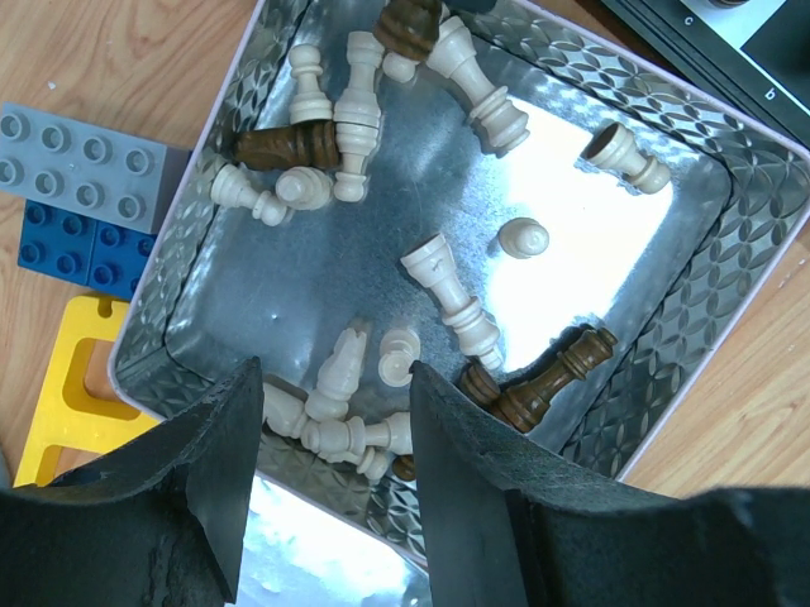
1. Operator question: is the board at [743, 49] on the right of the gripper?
Yes.
